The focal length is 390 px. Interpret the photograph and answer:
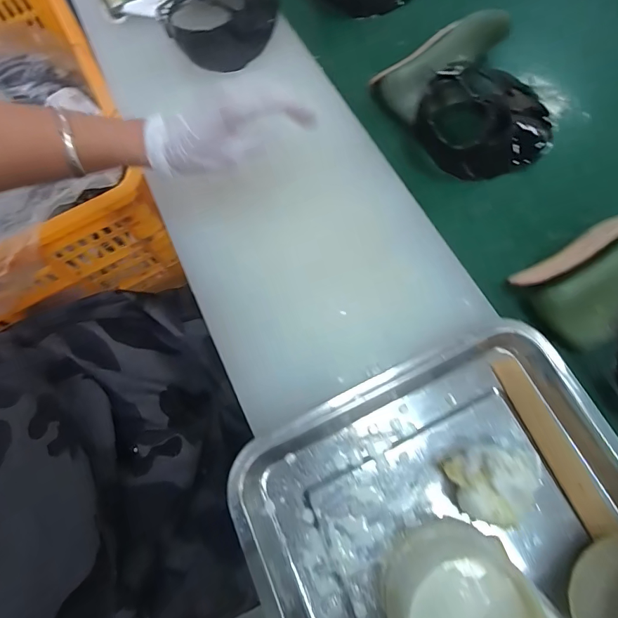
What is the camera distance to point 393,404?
0.349 metres

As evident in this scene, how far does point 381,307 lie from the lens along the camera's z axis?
384mm

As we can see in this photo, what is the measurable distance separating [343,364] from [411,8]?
0.536m

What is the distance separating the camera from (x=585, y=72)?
1.655 ft

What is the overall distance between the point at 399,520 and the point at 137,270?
512mm

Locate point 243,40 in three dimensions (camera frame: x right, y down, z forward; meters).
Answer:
(-0.080, -0.331, 0.448)

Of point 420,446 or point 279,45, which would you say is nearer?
point 420,446

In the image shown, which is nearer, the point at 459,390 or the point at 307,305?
the point at 459,390

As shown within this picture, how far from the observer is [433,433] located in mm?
342

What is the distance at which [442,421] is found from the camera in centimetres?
34.4

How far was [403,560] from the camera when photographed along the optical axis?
301mm

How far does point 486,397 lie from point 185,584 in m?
0.335

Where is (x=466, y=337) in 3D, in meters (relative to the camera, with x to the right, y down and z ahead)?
(0.137, 0.023, 0.346)

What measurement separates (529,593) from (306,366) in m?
0.217

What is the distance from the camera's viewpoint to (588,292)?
0.370 m

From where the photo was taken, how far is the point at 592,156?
18.89 inches

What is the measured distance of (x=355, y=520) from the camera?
1.058 feet

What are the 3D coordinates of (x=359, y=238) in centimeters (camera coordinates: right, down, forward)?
(5.3, -7.7, 41.0)

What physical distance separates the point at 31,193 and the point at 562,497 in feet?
2.090

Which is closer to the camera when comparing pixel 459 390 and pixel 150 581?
pixel 459 390

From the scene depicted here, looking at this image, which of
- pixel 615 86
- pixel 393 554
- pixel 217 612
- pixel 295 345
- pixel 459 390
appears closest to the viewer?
pixel 393 554

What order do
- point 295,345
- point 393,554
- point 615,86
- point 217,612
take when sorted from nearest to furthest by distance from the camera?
point 393,554 → point 295,345 → point 217,612 → point 615,86

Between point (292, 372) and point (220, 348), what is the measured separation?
7.7 centimetres
